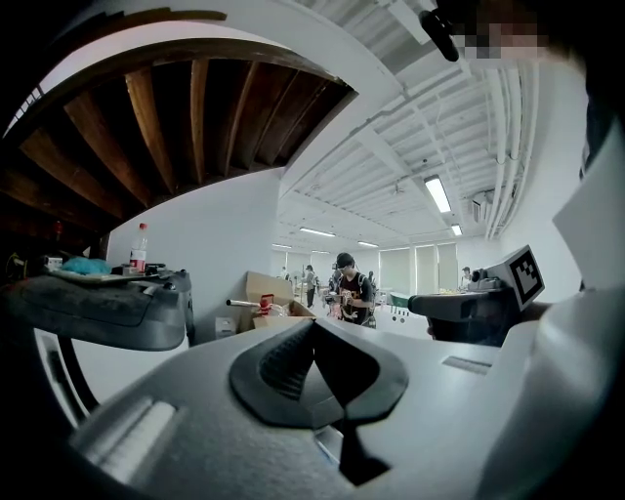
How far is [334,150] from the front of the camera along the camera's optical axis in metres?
1.406

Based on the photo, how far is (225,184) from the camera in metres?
1.453

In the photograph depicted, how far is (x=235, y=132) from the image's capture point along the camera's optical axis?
0.931 meters

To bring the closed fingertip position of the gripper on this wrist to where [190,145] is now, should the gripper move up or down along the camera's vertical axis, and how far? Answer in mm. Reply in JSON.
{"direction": "up", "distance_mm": 757}

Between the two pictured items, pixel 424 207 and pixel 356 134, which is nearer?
pixel 356 134

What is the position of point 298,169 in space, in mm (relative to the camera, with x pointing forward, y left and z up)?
(1783, 182, 1000)

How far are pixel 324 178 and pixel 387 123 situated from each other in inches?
52.66

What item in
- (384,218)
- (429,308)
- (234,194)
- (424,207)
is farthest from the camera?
(384,218)

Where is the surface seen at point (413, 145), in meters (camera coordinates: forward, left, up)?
(1.378, -1.235, 1.225)

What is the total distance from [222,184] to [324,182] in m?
1.689

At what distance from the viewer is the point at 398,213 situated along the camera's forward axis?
3.285m

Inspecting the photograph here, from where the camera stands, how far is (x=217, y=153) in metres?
1.063

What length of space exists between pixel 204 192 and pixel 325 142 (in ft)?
4.505

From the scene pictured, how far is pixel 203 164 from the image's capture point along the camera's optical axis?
1.094 m

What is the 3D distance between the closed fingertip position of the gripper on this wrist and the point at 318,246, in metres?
5.436

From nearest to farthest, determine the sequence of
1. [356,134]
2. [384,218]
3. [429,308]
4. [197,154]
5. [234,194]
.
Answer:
[429,308] < [197,154] < [356,134] < [234,194] < [384,218]

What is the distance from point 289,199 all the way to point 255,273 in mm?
1699

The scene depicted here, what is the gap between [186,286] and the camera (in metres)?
0.864

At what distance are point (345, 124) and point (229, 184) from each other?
135.6cm

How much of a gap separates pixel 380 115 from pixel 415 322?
3532 mm

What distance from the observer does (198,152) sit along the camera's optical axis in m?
0.871

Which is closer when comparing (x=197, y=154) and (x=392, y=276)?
(x=197, y=154)

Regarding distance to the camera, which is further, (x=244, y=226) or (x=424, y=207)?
(x=424, y=207)

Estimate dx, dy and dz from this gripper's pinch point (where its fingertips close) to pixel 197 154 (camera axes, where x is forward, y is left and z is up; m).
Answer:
(0.756, 0.904, 0.770)

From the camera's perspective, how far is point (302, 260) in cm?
568.3

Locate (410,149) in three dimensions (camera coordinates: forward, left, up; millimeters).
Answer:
(1447, -1233, 1210)

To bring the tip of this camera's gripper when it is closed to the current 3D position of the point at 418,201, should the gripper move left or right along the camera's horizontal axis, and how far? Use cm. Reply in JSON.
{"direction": "right", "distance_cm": 220.0}
